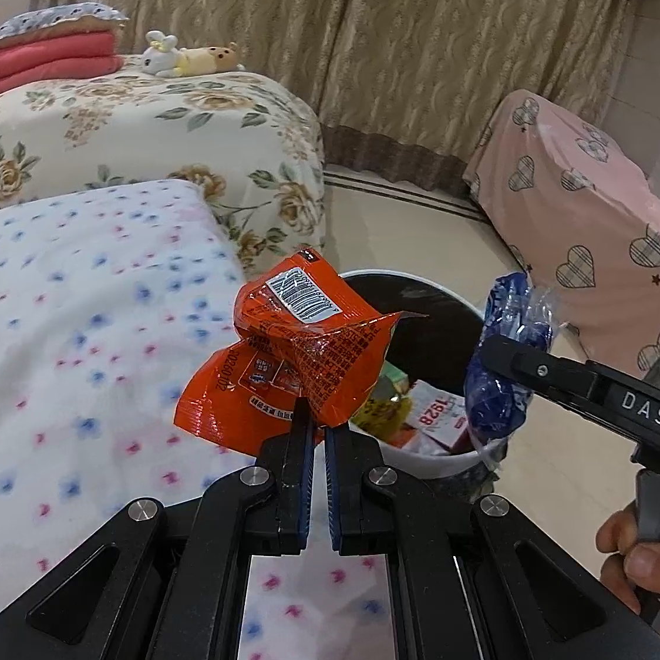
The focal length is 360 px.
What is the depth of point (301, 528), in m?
0.065
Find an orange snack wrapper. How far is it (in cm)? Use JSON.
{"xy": [313, 340], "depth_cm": 10.0}
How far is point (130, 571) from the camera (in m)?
0.044
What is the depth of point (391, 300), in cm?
36.5
